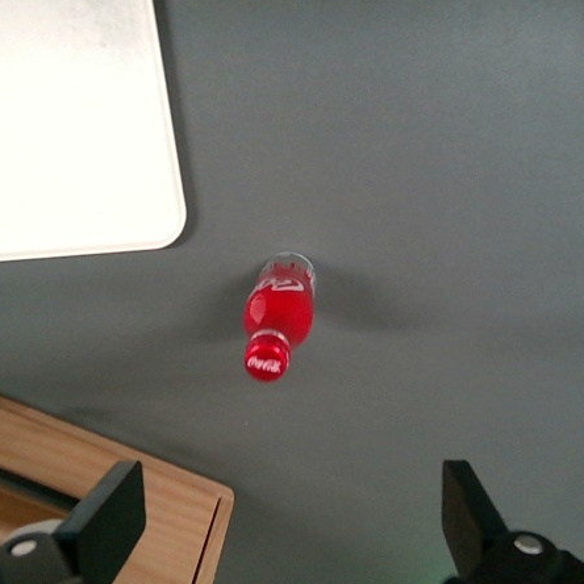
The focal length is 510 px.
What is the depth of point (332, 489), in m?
0.56
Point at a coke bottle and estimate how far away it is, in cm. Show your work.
Position in the image: (279, 305)
Opposite edges: (243, 314), (312, 319)
Apparent span = sqrt((312 - 243)^2 + (319 - 314)^2) = 69 px
True span: about 4.9 cm
Depth = focal length * true span / apparent span = 510 * 4.9 / 69 = 36.2 cm
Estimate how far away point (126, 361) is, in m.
0.51
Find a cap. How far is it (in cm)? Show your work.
Position in the image: (267, 351)
Opposite edges: (267, 329), (267, 380)
Apparent span = 380 - 329 = 51 px
True span: about 3.3 cm
Depth = focal length * true span / apparent span = 510 * 3.3 / 51 = 33.0 cm
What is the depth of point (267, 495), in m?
0.56
